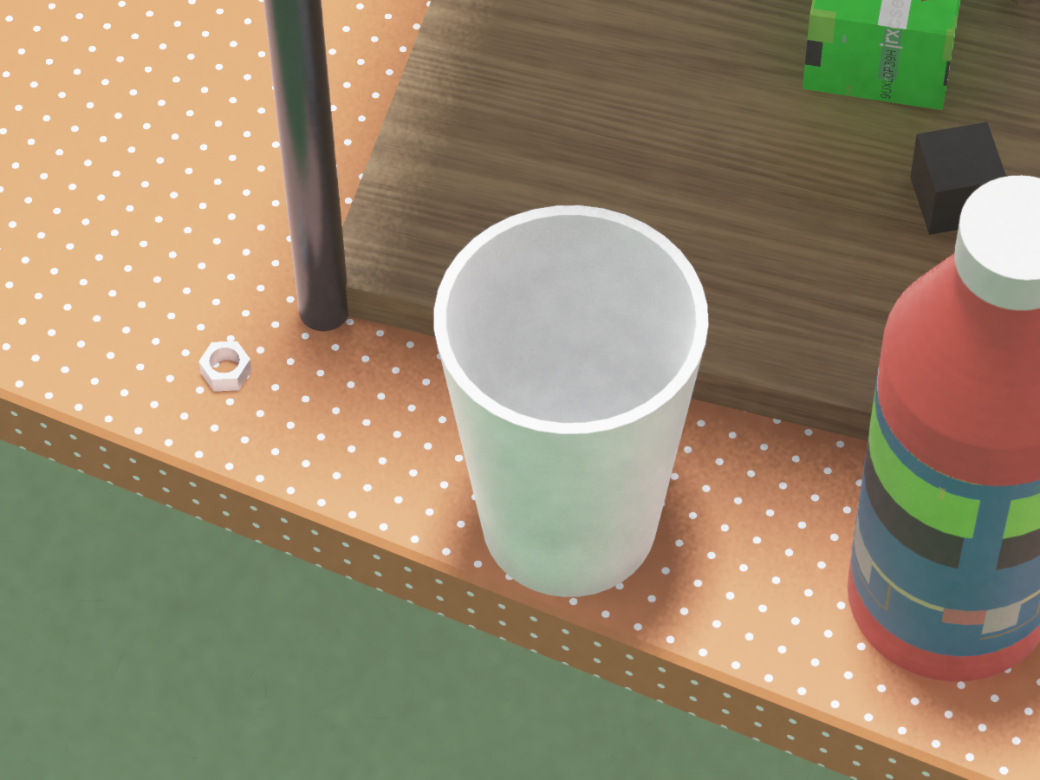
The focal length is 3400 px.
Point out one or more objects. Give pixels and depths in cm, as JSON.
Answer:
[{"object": "cup", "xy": [570, 356], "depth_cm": 94.2}]

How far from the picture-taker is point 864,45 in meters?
1.005

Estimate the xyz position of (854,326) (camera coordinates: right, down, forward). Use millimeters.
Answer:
(96, -18, 983)

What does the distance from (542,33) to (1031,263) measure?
0.279 metres

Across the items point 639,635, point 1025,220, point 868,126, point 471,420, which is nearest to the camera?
point 1025,220

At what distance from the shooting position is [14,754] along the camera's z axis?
1922 millimetres

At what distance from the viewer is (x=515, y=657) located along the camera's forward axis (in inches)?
76.89

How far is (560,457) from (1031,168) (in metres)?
0.216

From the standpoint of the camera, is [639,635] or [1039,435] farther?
[639,635]

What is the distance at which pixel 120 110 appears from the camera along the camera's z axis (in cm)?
104.6

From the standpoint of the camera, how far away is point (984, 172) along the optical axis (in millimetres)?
986

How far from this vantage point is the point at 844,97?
1.027 metres

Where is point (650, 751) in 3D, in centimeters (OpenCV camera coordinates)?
(7.4, 20.4, 192.0)

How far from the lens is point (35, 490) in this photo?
6.613ft

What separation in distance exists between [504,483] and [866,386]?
0.129m

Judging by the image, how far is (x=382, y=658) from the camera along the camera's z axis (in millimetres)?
1953

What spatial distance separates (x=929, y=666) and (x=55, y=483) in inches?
45.36

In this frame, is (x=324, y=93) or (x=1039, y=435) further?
(x=324, y=93)
